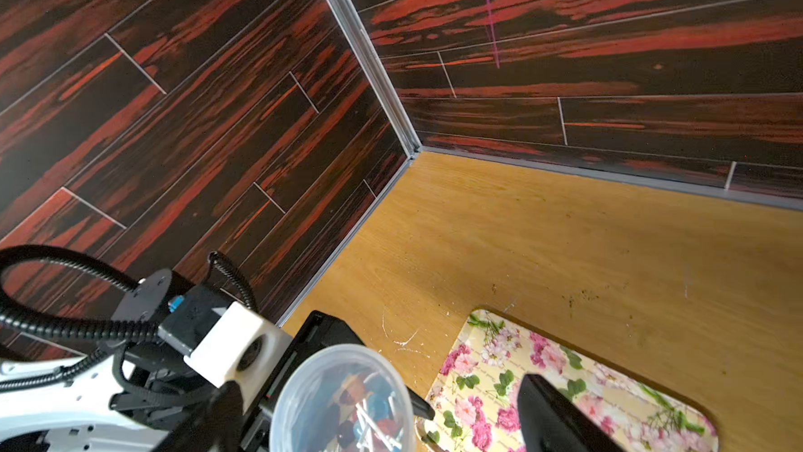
Moving the translucent lid toward the floral tray near <660, 430>: is that a move to the left or to the right in this view?
Options: left | right
Answer:
right
The translucent lid is the target. Does the floral tray near <660, 430> need to go farther from the camera or closer to it to reach it? Answer with one word.
Options: closer | farther
Answer:
closer
